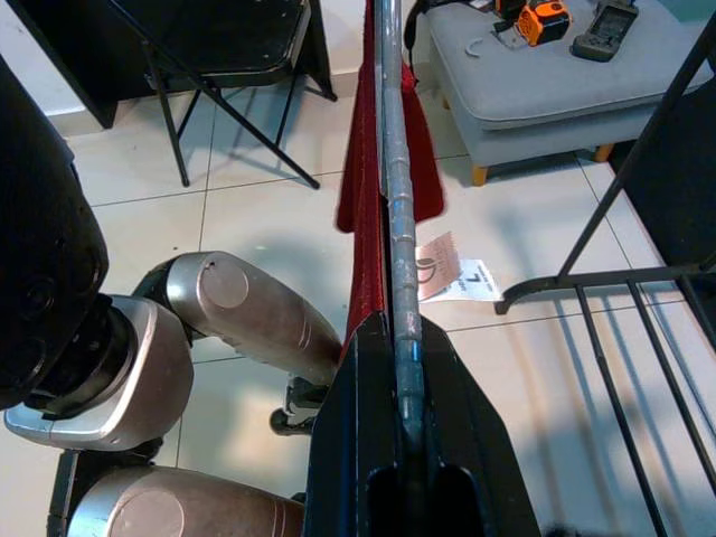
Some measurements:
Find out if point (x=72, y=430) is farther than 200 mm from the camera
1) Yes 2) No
1) Yes
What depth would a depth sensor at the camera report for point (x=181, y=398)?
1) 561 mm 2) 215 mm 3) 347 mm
3) 347 mm
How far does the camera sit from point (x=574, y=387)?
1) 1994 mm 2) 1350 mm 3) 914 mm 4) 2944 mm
3) 914 mm
